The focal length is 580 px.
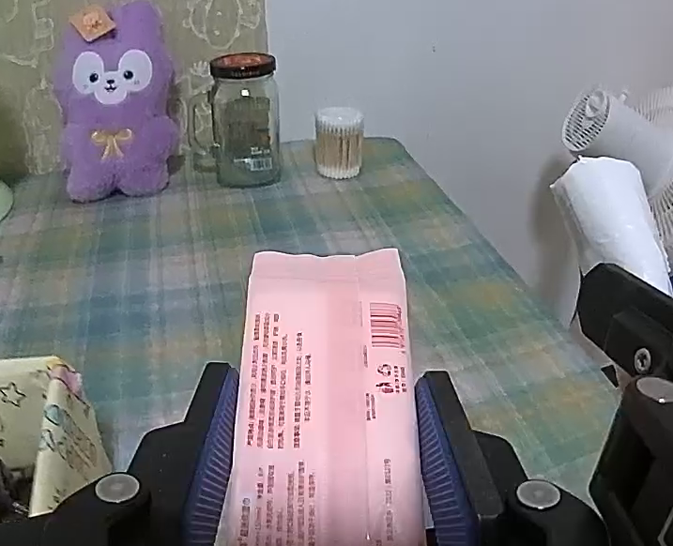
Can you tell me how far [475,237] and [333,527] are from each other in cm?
47.9

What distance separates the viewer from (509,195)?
2.950 ft

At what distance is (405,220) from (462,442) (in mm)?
498

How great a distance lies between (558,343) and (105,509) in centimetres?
40.6

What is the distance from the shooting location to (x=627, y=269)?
13.1 centimetres

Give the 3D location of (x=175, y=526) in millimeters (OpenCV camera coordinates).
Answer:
(-22, 35, 72)

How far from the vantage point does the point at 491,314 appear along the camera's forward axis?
1.489 feet

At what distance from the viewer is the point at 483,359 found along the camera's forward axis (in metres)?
0.412

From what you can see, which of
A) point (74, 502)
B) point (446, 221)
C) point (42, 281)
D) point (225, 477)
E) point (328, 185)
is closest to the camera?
point (74, 502)

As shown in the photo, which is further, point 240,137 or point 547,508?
point 240,137

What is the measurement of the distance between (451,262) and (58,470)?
0.387 m

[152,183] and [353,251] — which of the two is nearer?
[353,251]

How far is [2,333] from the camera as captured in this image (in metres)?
0.419

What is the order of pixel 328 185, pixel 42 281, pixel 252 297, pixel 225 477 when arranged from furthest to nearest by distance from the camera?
pixel 328 185, pixel 42 281, pixel 252 297, pixel 225 477

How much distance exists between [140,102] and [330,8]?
0.266 metres

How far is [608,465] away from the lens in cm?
7.4

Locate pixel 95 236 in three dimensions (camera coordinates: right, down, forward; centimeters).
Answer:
(-24.3, -3.4, 54.8)

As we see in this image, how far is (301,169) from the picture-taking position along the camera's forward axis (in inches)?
26.95

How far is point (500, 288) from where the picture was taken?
1.585ft

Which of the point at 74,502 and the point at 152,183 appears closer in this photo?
the point at 74,502

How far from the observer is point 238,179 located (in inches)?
24.67

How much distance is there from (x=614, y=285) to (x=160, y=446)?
0.331 ft

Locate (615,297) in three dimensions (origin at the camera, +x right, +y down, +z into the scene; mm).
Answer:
(64, 6, 121)
